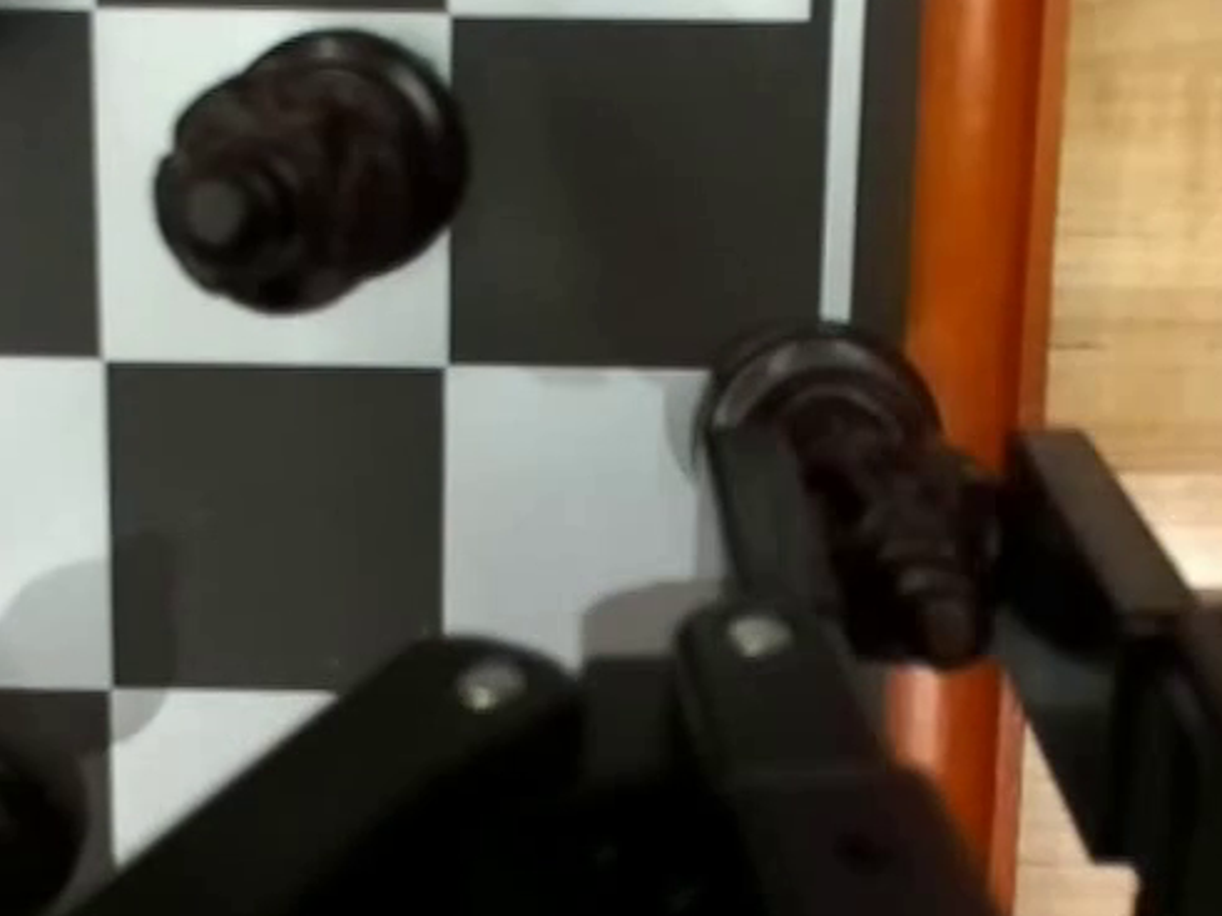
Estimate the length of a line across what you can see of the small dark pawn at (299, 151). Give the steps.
True span ≈ 2.1 cm
Endpoints: (254, 66), (367, 280)
Span in pixels = √((367 - 254)² + (280 - 66)²) = 242 px
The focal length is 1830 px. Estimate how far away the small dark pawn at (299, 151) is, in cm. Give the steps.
Distance from the camera = focal length · true span / span in pixels = 1830 · 2.1 / 242 = 15.9 cm
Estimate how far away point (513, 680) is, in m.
0.118
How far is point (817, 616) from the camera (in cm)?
12.9
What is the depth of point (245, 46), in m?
0.203
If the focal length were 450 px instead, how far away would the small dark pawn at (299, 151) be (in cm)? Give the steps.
Distance from the camera = focal length · true span / span in pixels = 450 · 2.1 / 242 = 3.9 cm
